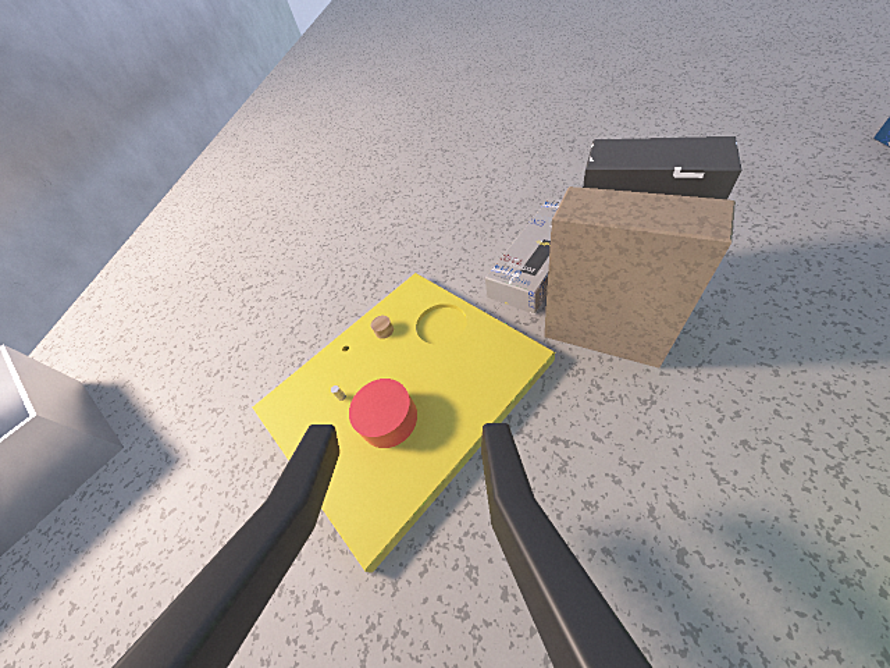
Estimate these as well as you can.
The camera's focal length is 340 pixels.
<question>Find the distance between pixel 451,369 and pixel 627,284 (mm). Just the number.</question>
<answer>91</answer>
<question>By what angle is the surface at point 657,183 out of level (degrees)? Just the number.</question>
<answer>90</answer>
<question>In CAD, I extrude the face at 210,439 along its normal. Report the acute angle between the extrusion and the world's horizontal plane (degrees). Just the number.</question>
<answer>90</answer>
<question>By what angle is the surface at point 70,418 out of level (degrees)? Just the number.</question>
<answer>90</answer>
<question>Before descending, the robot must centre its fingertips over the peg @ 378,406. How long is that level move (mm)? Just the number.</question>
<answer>40</answer>
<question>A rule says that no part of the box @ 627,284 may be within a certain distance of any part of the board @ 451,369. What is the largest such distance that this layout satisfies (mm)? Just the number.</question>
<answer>9</answer>
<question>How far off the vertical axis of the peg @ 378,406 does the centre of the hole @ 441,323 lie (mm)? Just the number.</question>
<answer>63</answer>
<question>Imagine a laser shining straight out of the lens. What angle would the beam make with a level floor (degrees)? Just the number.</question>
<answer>51</answer>
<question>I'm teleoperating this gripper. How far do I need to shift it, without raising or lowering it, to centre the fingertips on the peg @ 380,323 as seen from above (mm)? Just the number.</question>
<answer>94</answer>
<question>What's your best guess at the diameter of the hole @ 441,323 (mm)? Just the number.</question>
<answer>31</answer>
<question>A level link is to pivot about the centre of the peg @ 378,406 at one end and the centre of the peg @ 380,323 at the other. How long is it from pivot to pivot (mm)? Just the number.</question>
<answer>58</answer>
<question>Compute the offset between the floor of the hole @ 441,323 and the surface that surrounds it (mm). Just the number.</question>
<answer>4</answer>
